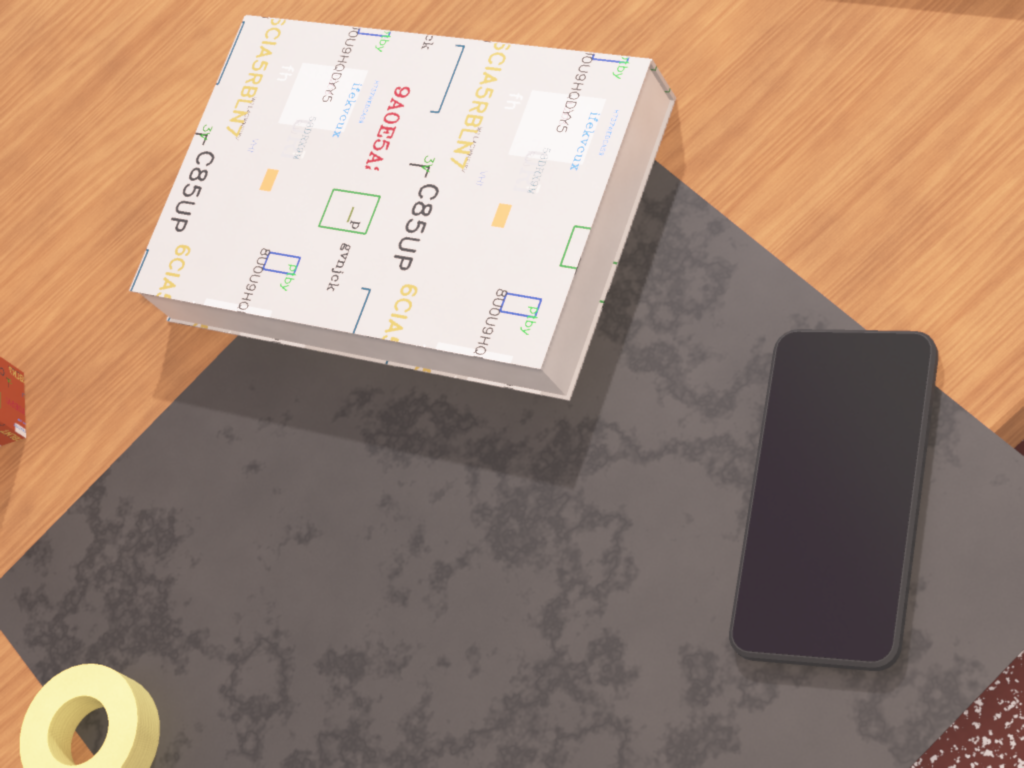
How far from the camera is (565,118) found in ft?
3.114

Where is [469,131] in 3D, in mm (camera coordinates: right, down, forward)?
(-20, -116, 967)

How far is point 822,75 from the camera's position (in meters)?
0.949

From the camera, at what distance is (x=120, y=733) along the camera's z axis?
93.0cm

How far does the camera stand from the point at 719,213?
94.0 centimetres

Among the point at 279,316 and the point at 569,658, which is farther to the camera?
the point at 279,316

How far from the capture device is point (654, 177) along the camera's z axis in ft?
3.154

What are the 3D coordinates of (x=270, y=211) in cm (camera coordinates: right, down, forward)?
(-11.4, -8.1, 99.4)

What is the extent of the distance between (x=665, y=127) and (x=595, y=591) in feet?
0.733

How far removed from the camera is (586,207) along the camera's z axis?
926 mm

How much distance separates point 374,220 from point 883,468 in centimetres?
26.6

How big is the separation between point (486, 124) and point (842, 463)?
23.5 cm

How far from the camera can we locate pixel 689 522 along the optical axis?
2.907ft

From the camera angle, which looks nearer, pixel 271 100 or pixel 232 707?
pixel 232 707

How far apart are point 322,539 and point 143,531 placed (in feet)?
0.317

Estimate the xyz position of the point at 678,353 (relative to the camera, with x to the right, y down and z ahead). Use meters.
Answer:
(0.073, -0.013, 0.920)

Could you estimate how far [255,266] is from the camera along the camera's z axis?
3.229 feet

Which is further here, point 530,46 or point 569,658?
point 530,46

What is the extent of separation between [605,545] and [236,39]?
333 mm

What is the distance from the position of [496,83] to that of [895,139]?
185 millimetres

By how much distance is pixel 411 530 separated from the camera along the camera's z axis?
0.937 metres
